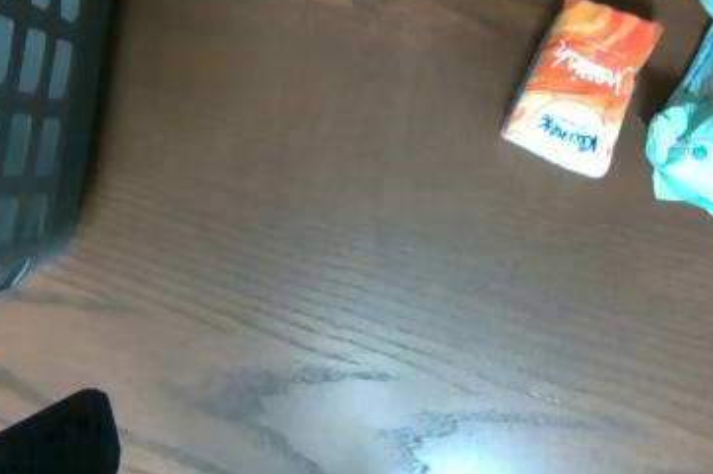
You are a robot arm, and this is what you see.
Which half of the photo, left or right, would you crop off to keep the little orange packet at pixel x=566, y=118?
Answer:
left
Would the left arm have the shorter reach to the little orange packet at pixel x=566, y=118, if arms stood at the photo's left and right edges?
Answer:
no
